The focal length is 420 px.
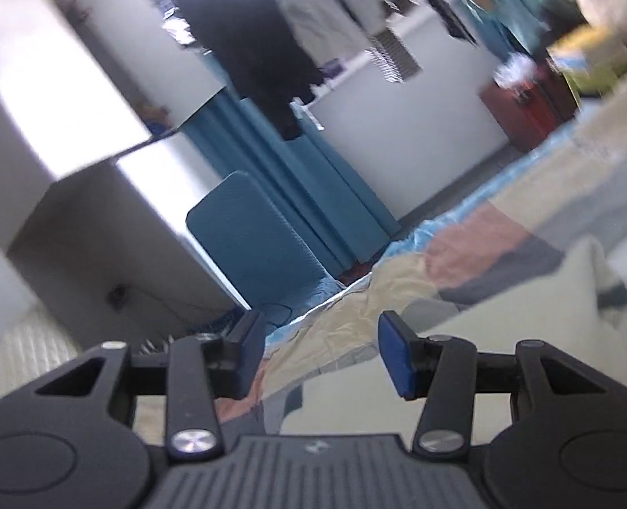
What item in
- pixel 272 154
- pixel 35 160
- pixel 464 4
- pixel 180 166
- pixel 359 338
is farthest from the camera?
pixel 272 154

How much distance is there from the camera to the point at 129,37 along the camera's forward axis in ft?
6.807

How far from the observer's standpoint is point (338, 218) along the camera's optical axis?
236.5cm

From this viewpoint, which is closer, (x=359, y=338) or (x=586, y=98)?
(x=359, y=338)

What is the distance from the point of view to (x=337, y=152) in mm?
2352

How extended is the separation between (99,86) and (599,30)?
2.200 m

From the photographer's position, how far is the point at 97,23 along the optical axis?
2040mm

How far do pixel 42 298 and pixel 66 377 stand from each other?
168.8 centimetres

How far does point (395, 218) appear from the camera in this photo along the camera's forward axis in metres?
2.510

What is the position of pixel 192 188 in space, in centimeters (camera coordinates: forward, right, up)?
(201.4, -59.7, 32.0)

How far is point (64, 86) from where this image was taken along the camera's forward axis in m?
1.475

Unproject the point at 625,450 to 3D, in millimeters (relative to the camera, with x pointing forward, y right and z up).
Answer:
(47, 48, -32)

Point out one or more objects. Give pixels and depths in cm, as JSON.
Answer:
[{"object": "blue chair", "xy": [249, 243], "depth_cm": 168.3}, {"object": "garment", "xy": [557, 322], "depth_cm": 34.1}]

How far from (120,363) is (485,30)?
253.9cm

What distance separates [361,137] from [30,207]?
1.772 meters

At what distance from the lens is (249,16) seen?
122.5 cm

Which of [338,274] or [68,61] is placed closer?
[68,61]

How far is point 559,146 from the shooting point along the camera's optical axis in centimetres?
72.8
